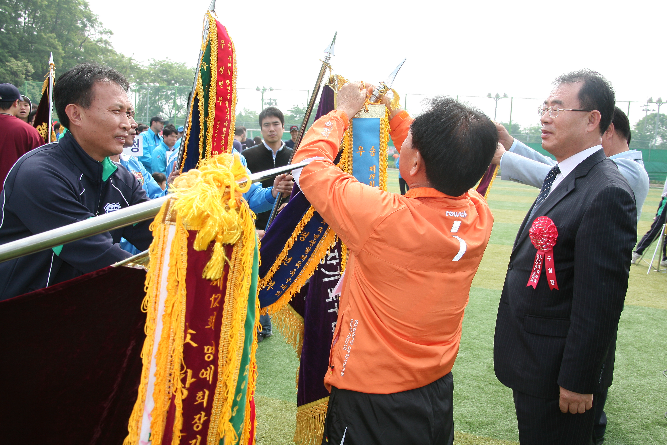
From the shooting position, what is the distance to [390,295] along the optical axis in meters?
1.28

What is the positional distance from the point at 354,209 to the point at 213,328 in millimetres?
521

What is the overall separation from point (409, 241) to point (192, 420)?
0.77 meters

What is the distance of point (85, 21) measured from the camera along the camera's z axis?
3543cm

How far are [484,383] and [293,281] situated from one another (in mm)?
2097

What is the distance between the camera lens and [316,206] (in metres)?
1.33

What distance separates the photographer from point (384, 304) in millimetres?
1292

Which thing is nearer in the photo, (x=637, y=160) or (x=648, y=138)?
(x=637, y=160)

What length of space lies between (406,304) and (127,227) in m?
1.20

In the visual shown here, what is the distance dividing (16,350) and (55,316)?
132mm

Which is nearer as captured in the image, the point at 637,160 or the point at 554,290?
the point at 554,290

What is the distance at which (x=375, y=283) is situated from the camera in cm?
130

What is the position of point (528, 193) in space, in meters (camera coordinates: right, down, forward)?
(7.47, -1.11, 15.72)

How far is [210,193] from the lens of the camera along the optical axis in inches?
38.3

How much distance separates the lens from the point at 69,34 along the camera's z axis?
1364 inches

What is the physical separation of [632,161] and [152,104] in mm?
21481

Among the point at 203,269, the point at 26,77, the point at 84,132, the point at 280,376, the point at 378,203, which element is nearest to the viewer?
the point at 203,269

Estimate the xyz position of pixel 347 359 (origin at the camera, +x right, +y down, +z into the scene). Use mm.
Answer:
(47, 442, 1324)

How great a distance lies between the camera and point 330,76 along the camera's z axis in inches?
75.2

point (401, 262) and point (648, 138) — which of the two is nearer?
point (401, 262)

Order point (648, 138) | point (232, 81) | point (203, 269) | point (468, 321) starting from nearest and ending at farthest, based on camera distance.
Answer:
point (203, 269) < point (232, 81) < point (468, 321) < point (648, 138)

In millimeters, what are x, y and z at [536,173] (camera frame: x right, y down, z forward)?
(1172, -281, 2366)

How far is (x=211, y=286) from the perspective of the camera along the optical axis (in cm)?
104
